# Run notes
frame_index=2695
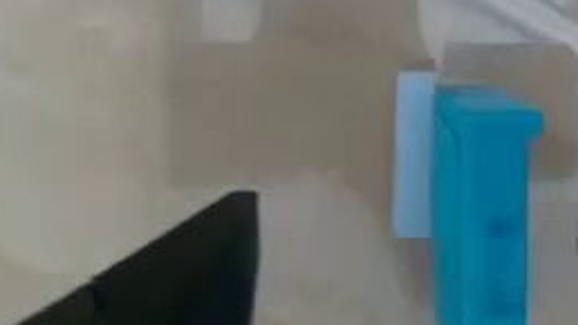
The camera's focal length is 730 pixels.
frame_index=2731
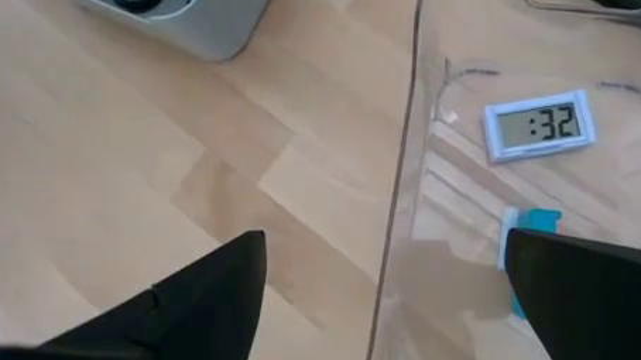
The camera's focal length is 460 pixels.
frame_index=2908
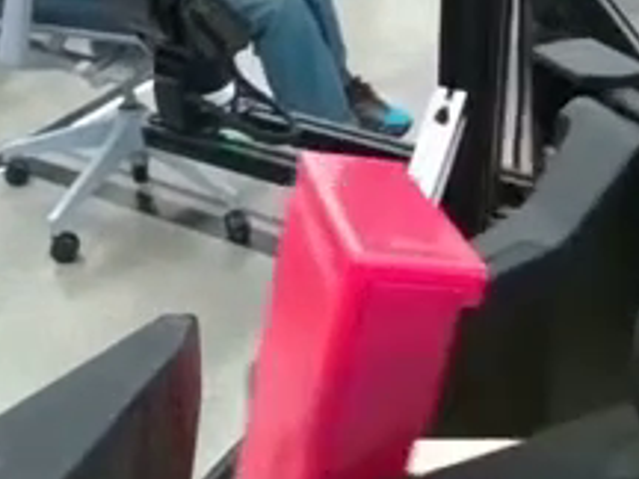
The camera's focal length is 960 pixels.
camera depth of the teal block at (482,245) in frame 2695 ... 141 mm
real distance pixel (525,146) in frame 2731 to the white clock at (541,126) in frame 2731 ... 16 mm
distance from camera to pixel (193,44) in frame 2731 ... 319 mm
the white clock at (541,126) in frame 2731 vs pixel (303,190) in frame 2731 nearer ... The white clock at (541,126) in frame 2731
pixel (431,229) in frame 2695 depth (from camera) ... 179 mm
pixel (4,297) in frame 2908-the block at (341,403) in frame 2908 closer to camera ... The block at (341,403) in frame 2908
